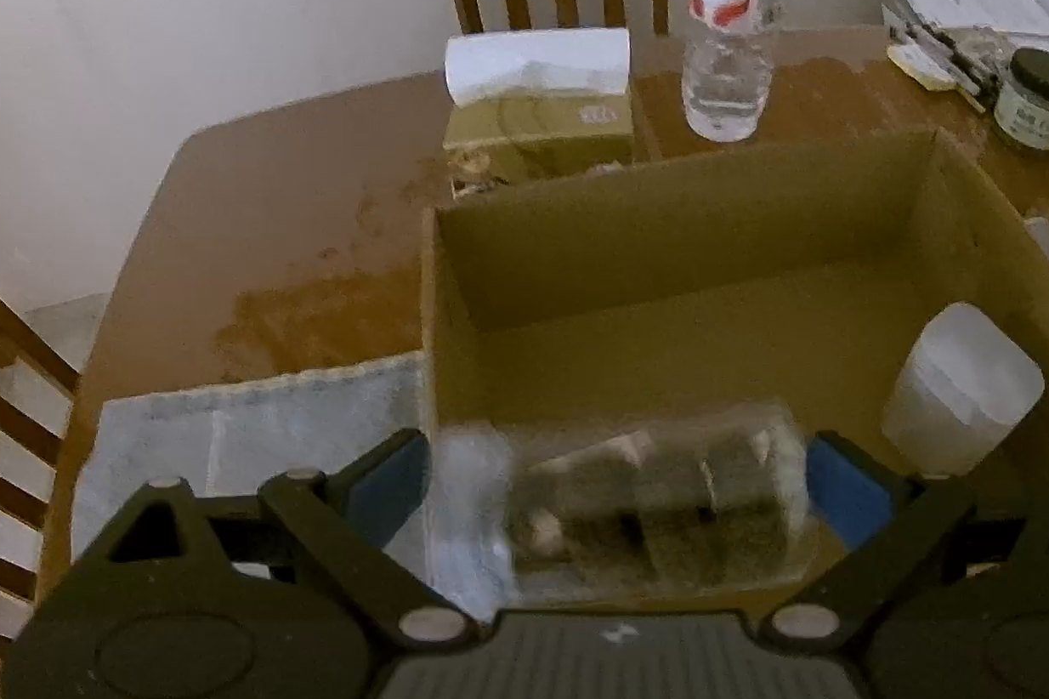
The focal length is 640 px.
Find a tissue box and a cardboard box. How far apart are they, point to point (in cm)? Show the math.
Tissue box: at (520, 136), depth ≈ 41.6 cm
Cardboard box: at (789, 274), depth ≈ 39.2 cm
Offset across the image ≈ 19.7 cm
Depth offset = 41.6 - 39.2 = 2.4 cm
Total distance = √(offset across the image² + depth offset²) = √(19.7² + 2.4²) = 19.8 cm
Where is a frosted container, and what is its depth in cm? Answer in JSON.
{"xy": [964, 389], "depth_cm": 25.1}
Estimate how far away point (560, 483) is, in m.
0.116
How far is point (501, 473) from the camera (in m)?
0.116
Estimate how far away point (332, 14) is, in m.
0.968
